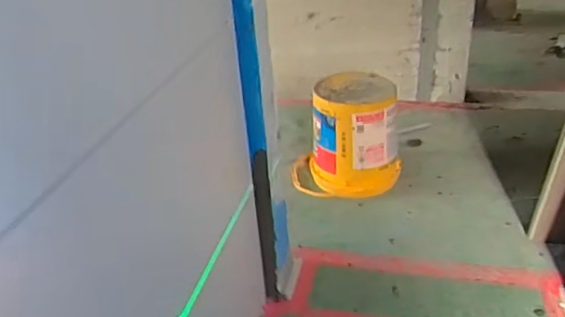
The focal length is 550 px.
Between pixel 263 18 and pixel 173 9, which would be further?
pixel 263 18

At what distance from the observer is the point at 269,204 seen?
1327 mm

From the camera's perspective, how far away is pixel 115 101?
0.901 m

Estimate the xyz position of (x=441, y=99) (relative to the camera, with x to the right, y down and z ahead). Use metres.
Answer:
(0.678, -0.252, 2.341)

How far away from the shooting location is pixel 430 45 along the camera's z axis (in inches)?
90.59

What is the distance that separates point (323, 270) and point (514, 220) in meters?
0.568

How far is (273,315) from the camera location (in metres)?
1.355

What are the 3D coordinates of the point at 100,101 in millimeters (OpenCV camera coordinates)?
(-297, -93, 899)

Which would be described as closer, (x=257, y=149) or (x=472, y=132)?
(x=257, y=149)

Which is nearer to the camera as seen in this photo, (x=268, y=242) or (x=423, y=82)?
(x=268, y=242)

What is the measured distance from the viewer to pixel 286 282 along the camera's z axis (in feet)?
5.144

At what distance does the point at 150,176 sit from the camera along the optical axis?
0.898 m

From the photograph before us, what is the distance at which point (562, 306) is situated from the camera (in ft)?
4.285

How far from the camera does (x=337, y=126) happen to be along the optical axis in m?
1.714

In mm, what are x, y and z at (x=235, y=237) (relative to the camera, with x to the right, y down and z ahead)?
(-112, 187, 1305)

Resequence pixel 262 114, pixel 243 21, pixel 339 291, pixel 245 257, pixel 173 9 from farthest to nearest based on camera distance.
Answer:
pixel 339 291 → pixel 245 257 → pixel 262 114 → pixel 243 21 → pixel 173 9

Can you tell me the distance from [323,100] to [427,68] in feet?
2.684

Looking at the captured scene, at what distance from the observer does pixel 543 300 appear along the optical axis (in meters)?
1.339

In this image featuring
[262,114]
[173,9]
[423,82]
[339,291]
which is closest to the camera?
[173,9]

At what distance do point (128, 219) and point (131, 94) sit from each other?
0.204 meters

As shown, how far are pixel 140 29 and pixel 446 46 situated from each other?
65.12 inches

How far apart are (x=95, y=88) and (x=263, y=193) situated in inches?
20.31

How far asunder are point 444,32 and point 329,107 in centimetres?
80.7
